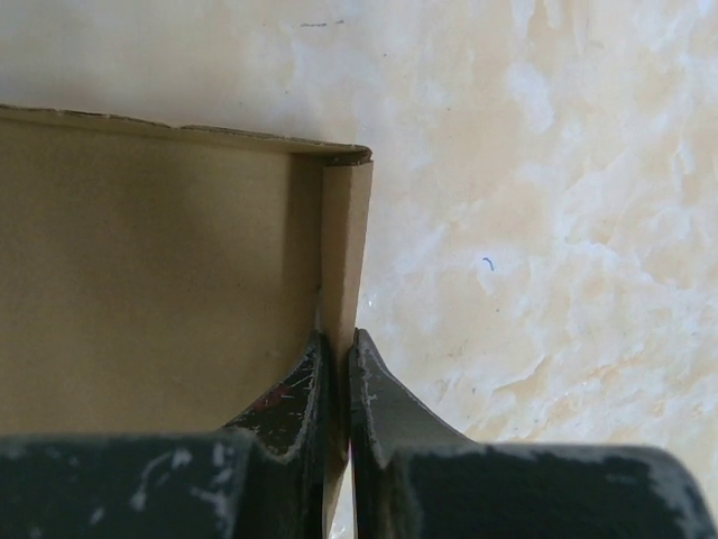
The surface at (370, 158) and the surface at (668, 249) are 5.6 in apart.
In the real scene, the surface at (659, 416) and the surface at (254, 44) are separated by 9.4 in, point to point.
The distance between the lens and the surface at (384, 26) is 5.5 in.
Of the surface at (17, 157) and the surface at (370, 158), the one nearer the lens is the surface at (17, 157).
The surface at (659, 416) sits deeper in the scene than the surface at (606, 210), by 1.8 in.
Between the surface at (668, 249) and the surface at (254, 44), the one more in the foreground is the surface at (254, 44).
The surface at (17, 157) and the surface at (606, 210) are 7.5 in apart.
